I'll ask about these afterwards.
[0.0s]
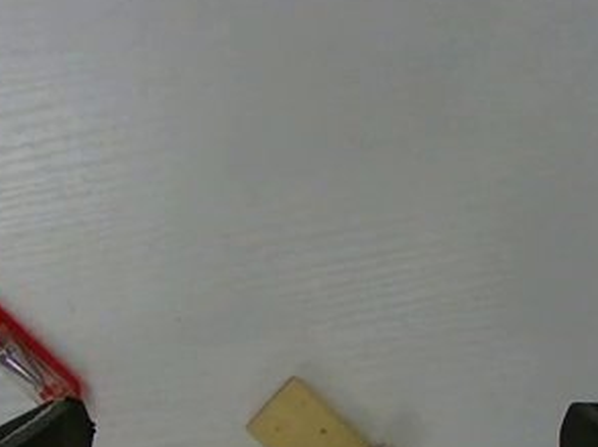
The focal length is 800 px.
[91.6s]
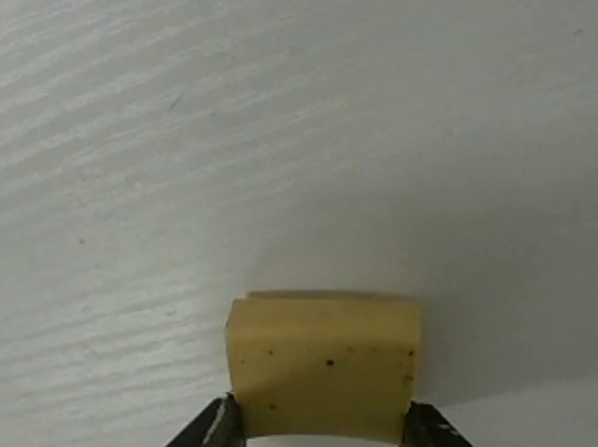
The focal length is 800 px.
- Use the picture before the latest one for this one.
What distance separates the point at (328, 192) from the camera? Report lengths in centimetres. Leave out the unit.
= 25.5
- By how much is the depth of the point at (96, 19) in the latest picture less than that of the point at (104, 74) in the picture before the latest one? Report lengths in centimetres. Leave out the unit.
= 12.8
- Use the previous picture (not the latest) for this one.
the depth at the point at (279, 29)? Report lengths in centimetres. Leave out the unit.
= 26.1
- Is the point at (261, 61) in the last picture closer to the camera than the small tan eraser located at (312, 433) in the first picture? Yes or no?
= Yes
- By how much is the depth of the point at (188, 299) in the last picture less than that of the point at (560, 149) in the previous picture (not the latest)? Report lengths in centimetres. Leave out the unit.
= 11.7
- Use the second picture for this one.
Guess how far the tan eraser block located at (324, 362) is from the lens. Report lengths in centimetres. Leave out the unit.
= 13.5
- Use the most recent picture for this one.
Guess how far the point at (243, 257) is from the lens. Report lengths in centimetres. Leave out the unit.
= 14.1
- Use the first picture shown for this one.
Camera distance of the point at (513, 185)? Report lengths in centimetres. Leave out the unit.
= 26.0
